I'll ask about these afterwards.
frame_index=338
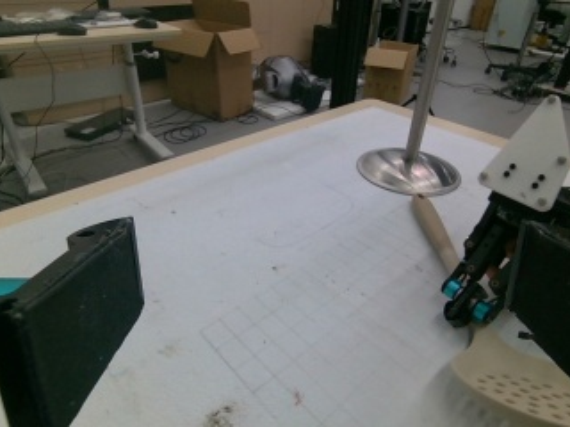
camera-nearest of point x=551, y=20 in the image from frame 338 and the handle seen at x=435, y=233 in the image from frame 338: the handle seen at x=435, y=233 in the image from frame 338
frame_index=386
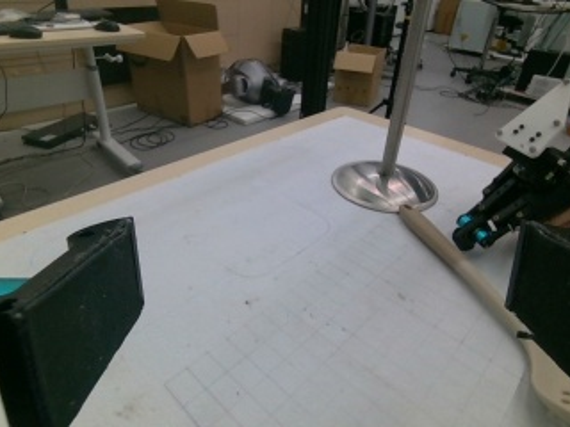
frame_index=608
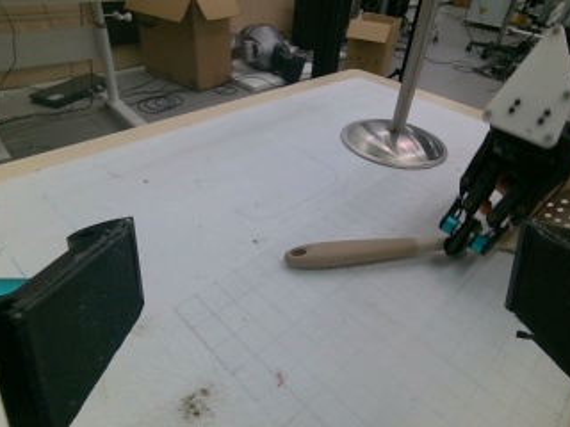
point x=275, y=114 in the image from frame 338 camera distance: 2.3m
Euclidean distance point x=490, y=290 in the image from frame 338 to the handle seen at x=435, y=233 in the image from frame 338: 0.1m
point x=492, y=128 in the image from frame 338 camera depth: 2.4m
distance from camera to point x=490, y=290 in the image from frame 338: 0.3m
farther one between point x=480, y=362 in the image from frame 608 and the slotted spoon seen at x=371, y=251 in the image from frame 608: the slotted spoon seen at x=371, y=251 in the image from frame 608
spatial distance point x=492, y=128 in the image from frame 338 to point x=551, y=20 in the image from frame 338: 2.0m
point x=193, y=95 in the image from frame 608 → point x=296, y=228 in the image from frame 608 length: 1.9m
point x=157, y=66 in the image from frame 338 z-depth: 2.4m
